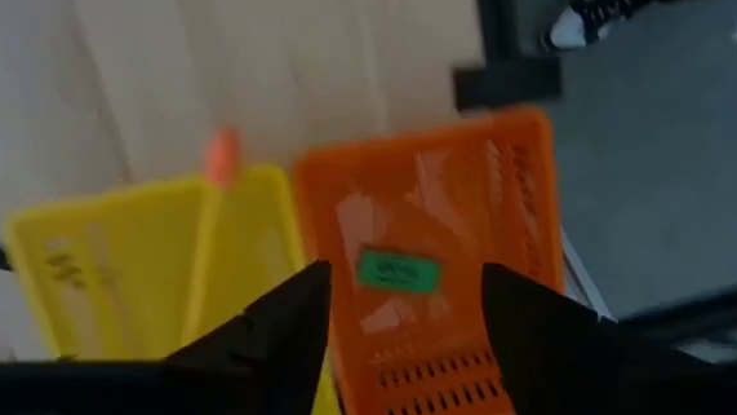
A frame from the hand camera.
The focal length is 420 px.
**Question:** How far away from the viewer does the small green eraser located at (398,272) sit (inches)? Just the number.
**Answer:** 10

**Question:** The orange bin located at (454,233): more than 4 in from the lens or not?
**Answer:** Yep

**Question:** Is point (661,110) nearer than 60 in to the camera or not?
**Answer:** Yep

**Question:** Which is more close to camera, point (262,18) or point (653,212)?
**Answer:** point (262,18)

**Question:** How far away does point (368,307) sit from the point where this was shot (inches)? Just the number.
**Answer:** 10

**Question:** how far between point (661,110) and the small green eraser located at (398,272)
I need it in inches. Just the number.
**Answer:** 31

